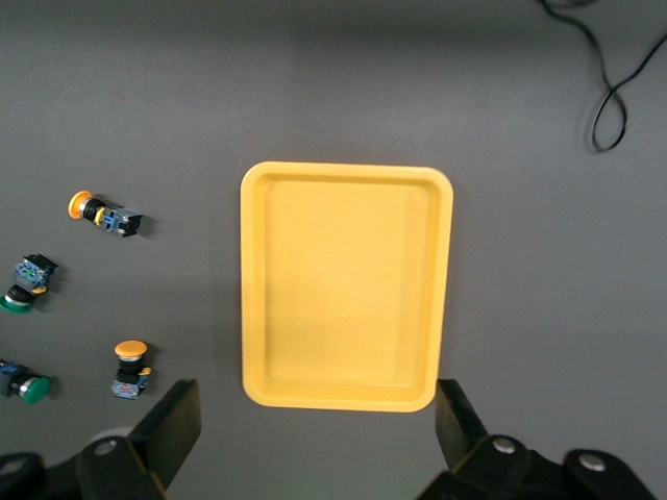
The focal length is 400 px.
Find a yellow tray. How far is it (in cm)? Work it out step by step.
Pixel: (346, 242)
Opposite edges: (338, 409), (348, 164)
Span in the image = √((348 - 338)² + (409 - 164)²) = 245 px
Physical span ≈ 33.2 cm
Depth = focal length × physical span / span in the image = 400 × 33.2 / 245 = 54.2 cm
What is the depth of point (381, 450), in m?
0.603
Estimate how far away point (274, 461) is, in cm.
61.3
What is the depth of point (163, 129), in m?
0.525
